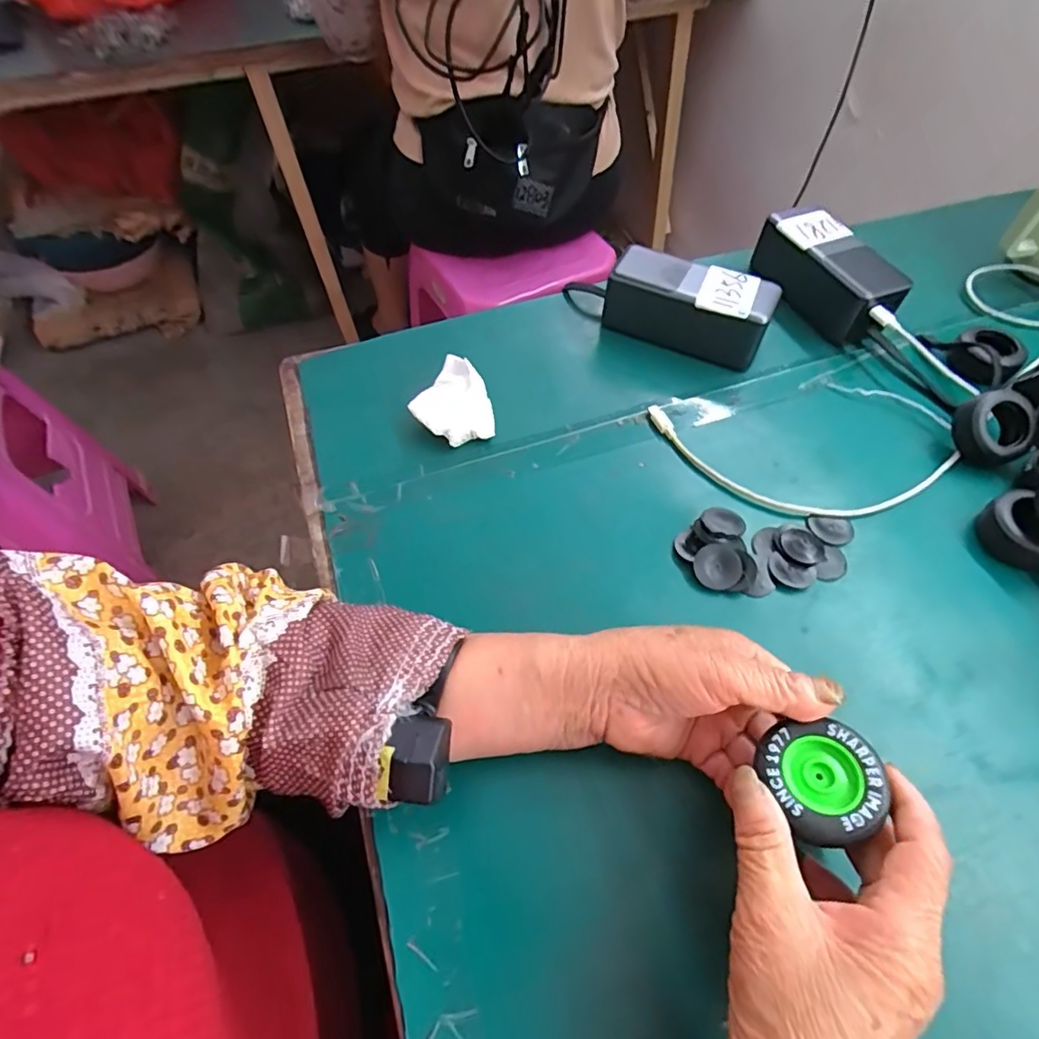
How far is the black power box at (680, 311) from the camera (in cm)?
46.2
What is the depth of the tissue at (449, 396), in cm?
42.1
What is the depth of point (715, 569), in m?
0.35
